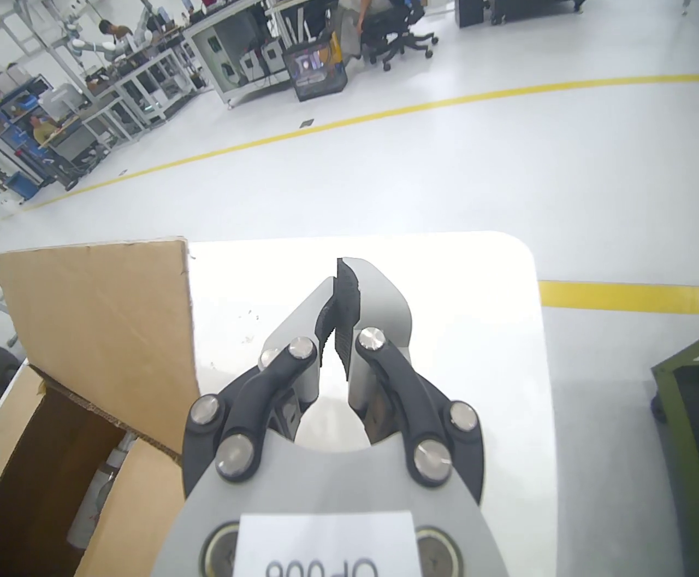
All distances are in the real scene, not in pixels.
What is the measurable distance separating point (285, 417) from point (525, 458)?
242mm

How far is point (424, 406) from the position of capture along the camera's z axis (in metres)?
0.068

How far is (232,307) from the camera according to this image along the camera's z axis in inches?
16.68

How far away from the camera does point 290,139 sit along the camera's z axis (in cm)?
214.1

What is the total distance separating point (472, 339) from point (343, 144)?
1.865 metres

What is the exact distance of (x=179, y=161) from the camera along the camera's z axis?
2722mm

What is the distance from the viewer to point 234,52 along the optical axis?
9.186 ft

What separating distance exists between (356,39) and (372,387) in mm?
3258

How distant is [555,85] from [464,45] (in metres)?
1.174

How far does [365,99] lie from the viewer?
215.1cm

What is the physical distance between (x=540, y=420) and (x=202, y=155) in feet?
10.417

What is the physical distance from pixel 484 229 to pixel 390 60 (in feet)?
7.476

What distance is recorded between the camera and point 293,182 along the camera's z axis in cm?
175.0

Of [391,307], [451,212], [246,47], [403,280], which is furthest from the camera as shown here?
[246,47]

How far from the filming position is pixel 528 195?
3.593 ft

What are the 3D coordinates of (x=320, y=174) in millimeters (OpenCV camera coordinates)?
(-136, -692, 1706)

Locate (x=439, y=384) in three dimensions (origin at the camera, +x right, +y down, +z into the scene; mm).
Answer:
(101, 107, 264)

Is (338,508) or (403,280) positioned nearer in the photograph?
(338,508)

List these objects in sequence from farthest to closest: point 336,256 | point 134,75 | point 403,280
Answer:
1. point 134,75
2. point 336,256
3. point 403,280

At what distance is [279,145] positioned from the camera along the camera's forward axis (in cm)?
215.0

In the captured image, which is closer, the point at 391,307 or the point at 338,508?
the point at 338,508

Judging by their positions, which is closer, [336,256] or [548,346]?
[336,256]

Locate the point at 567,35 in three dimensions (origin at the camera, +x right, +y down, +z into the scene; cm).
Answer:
(179.1, -193.5, 178.1)
